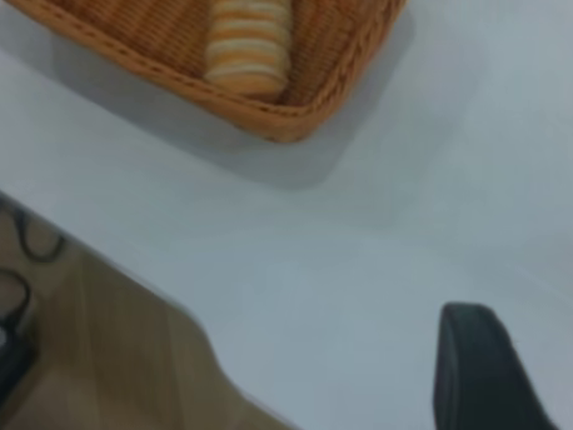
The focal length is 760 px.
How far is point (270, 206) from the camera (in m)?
0.540
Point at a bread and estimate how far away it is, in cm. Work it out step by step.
Position in the image: (247, 55)
Endpoints: (210, 17), (292, 21)
Size in pixels = sqrt((292 - 210)^2 + (21 - 17)^2) = 82 px
Actual size ≈ 6.0 cm
Distance from the camera = focal length * actual size / size in pixels = 760 * 6.0 / 82 = 55.6 cm
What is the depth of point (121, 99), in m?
0.578
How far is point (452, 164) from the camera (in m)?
0.558
